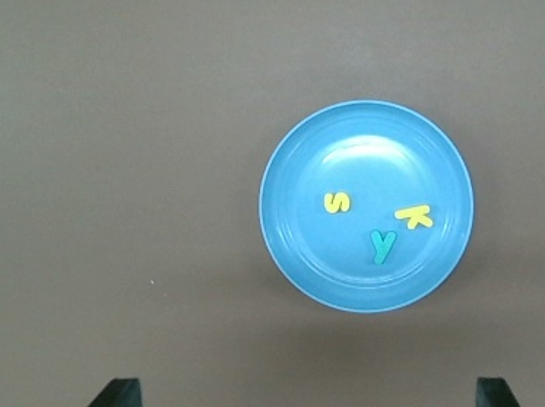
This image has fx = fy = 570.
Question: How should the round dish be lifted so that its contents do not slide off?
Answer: Grip the rim and keep it level.

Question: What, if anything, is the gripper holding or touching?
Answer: The gripper is not holding or touching any object.

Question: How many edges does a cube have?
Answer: Twelve edges

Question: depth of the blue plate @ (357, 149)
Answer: 53.1 cm.

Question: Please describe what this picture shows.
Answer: A round blue plate holding two yellow letters and one teal letter rests on a plain grey-brown surface, with two dark gripper tips visible at the bottom edge.

